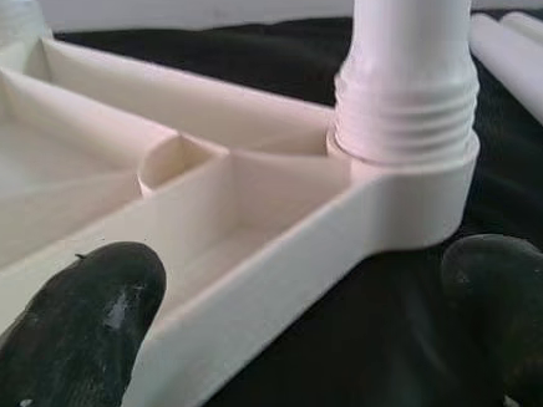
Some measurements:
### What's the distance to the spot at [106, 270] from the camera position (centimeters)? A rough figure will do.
~8 centimeters.

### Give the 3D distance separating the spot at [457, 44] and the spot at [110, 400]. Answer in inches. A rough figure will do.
~6 inches.

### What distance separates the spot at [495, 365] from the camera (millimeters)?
~82 millimeters.

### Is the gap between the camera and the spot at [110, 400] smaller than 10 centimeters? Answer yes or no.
Yes.

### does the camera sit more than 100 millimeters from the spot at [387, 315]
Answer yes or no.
Yes.

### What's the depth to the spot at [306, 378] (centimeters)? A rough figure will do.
~15 centimeters.

